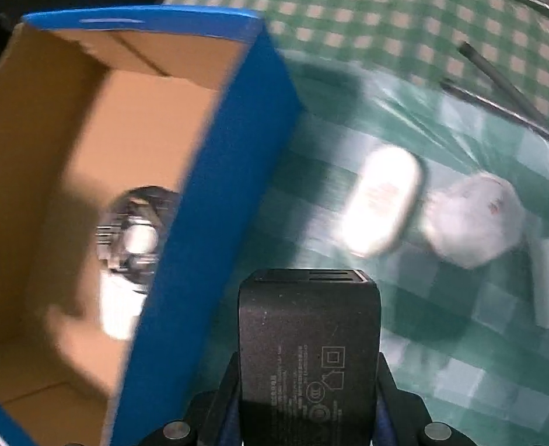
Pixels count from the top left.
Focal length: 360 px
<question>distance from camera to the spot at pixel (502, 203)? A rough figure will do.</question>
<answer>In camera coordinates, the spot at pixel (502, 203) has a depth of 19 centimetres.</answer>
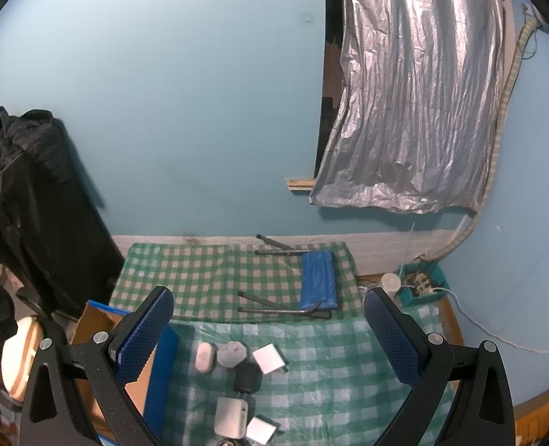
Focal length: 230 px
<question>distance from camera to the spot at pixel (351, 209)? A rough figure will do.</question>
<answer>In camera coordinates, the spot at pixel (351, 209) has a depth of 103 centimetres.</answer>
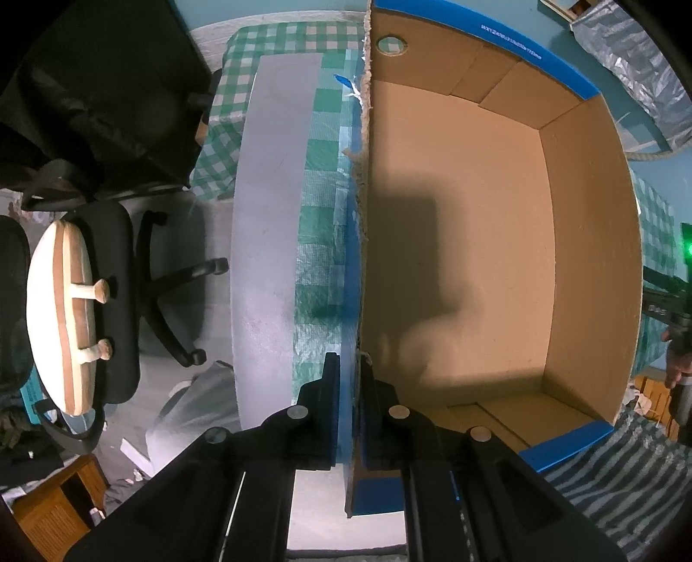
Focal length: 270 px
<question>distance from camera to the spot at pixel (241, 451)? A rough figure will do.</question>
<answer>In camera coordinates, the spot at pixel (241, 451) has a depth of 6 centimetres.</answer>
